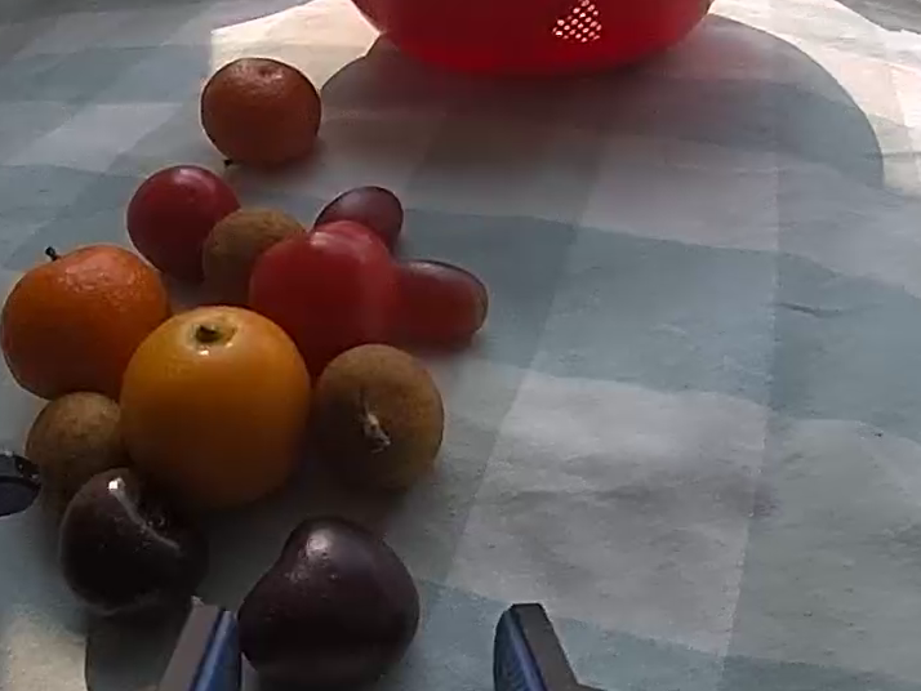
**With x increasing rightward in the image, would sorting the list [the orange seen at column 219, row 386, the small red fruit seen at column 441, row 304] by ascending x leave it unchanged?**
yes

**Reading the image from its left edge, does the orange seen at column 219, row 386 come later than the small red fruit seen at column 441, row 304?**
no

